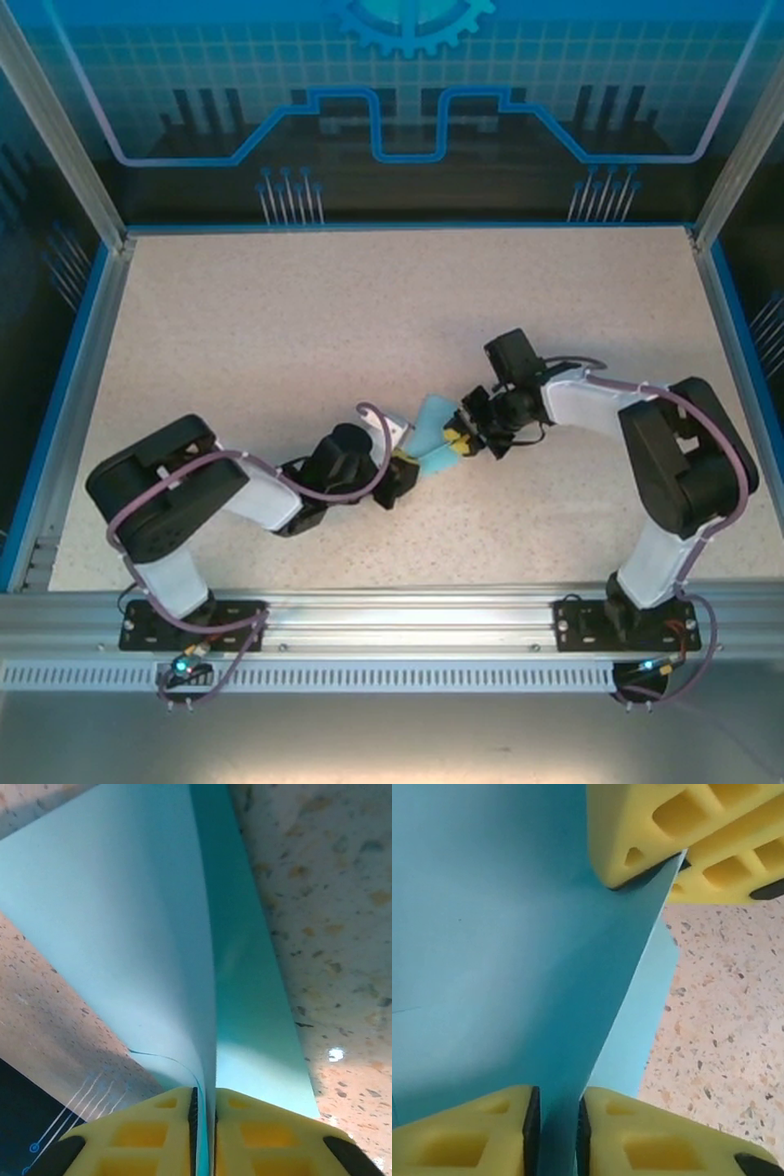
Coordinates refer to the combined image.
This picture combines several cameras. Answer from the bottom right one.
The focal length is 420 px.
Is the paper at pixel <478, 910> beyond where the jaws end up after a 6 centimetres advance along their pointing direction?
nope
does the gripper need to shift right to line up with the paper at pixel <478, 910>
nope
